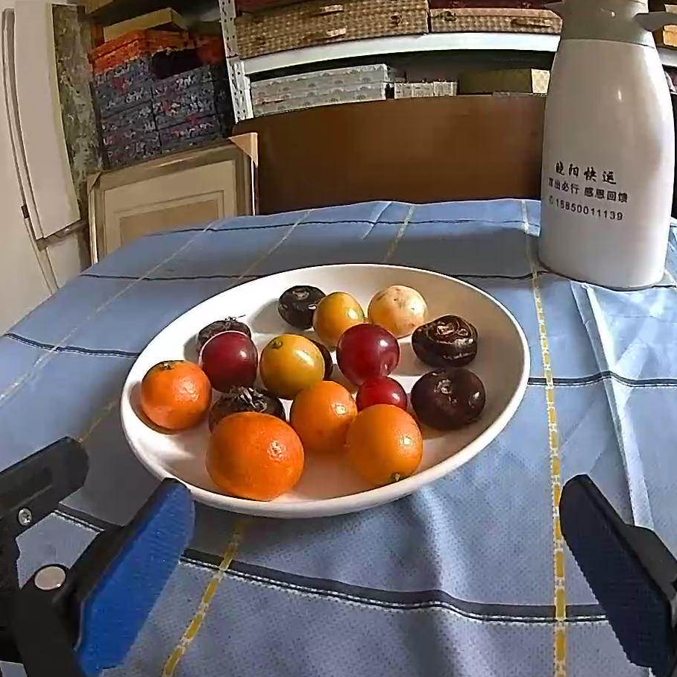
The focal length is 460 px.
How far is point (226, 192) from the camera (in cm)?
120.2
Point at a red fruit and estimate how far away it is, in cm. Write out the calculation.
Location: (368, 350)
Opposite edges: (337, 362), (397, 340)
Size in the image = √((397 − 337)² + (362 − 340)²) = 64 px
Physical size ≈ 3.9 cm
Distance from the camera = focal length × physical size ÷ size in the image = 460 × 3.9 ÷ 64 = 28.0 cm
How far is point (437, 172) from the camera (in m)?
1.141
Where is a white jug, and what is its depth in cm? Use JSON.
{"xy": [608, 111], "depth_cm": 32.8}
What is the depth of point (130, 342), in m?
0.392
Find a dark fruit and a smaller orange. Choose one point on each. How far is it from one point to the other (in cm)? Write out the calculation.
Dark fruit: at (447, 397), depth ≈ 24.6 cm
Smaller orange: at (323, 414), depth ≈ 23.2 cm
Difference in the image plane ≈ 6.6 cm
Depth difference = 24.6 − 23.2 = 1.4 cm
Straight-line distance = √(difference in the image plane² + depth difference²) = √(6.6² + 1.4²) = 6.7 cm
